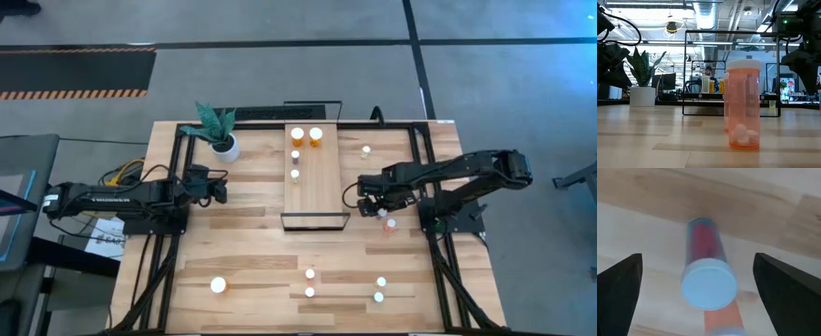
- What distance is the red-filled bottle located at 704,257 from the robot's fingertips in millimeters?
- 8 millimeters
